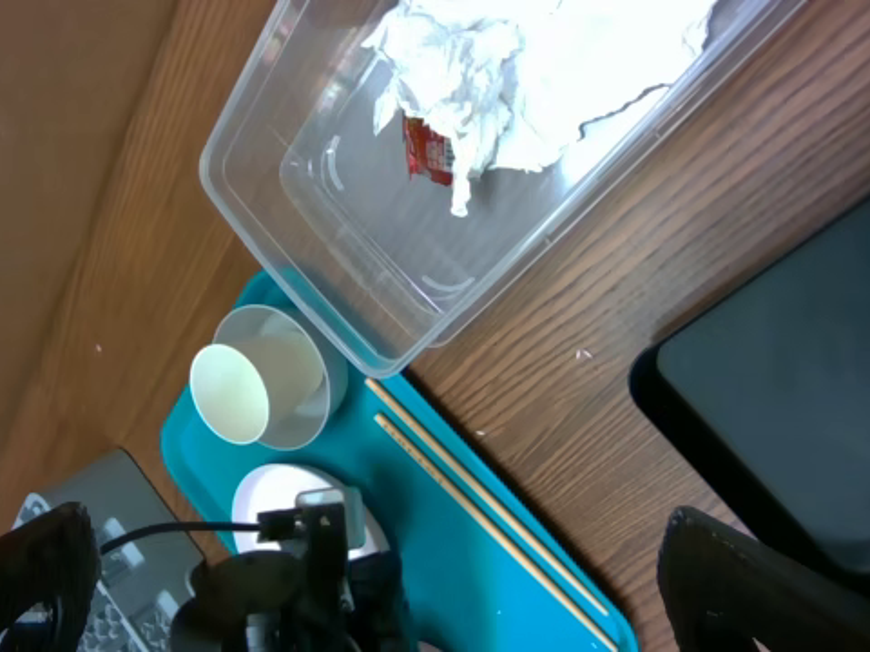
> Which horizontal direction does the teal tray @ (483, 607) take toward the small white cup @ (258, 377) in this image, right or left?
left
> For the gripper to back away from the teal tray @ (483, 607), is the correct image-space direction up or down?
up
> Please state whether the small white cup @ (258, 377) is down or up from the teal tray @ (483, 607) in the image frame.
up
